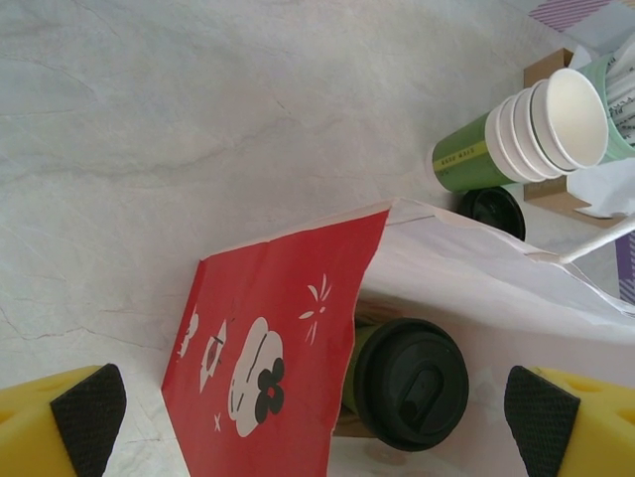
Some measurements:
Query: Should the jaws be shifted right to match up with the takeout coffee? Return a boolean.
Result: True
